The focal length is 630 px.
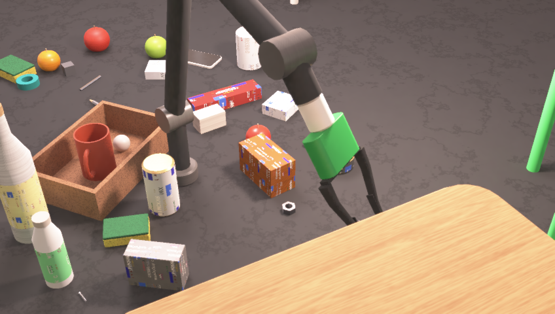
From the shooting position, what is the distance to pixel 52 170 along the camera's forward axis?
143.1 centimetres

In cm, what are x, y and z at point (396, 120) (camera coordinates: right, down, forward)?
(30.4, -9.2, 161.1)

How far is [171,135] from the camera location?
4.404 ft

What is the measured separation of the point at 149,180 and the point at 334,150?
499 mm

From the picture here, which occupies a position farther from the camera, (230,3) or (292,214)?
(292,214)

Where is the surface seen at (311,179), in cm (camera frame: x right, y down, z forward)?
(7.7, 5.1, 142.4)

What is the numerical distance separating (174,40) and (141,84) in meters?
0.630

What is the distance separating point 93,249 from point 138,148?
0.253 m

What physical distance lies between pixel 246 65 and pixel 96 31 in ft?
1.534

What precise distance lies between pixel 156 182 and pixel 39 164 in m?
0.303

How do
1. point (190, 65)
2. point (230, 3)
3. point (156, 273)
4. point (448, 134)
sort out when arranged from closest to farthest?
1. point (230, 3)
2. point (156, 273)
3. point (448, 134)
4. point (190, 65)

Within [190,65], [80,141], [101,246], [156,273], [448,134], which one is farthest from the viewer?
[190,65]

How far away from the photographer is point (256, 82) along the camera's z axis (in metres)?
1.698

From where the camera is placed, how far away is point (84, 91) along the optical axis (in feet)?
5.704

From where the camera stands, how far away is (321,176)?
0.909m

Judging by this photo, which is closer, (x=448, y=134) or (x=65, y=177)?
(x=65, y=177)

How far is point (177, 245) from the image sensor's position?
1.151 meters

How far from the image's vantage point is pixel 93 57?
1896mm

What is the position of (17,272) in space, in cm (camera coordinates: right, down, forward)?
(-49.4, 22.0, 120.7)

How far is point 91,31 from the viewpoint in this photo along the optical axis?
6.177 feet

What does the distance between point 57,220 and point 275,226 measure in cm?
45.7

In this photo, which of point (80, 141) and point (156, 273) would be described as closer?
point (156, 273)

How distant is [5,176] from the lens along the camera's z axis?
3.823ft
